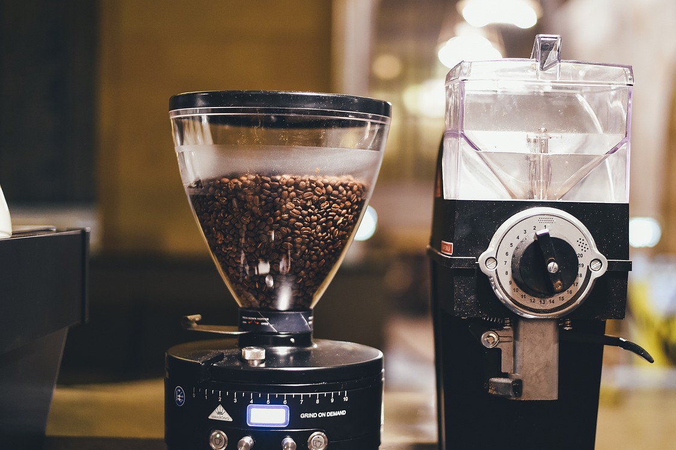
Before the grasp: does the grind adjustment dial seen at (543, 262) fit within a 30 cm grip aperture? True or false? True.
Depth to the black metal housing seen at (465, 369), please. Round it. 118 cm.
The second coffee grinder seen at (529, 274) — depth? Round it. 107 cm.
